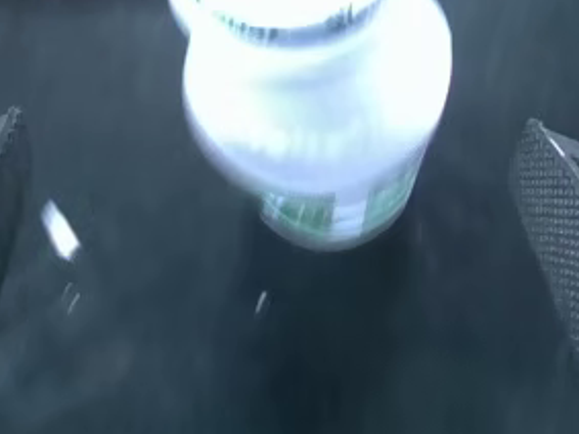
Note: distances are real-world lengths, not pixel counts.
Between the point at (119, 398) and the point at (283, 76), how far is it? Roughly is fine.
Approx. 15 cm
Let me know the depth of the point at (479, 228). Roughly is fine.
Approx. 21 cm
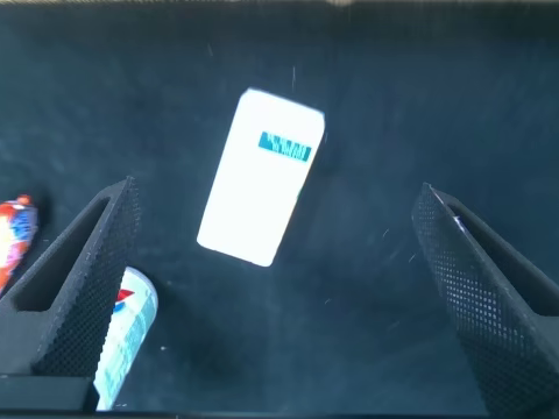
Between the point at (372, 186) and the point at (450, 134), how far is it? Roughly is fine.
Approx. 5 cm
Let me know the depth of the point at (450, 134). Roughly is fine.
Approx. 21 cm
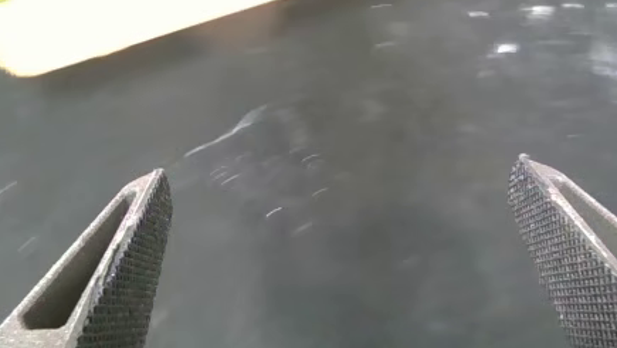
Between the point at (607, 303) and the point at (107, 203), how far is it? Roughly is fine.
Approx. 30 cm
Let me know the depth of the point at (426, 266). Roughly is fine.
Approx. 31 cm
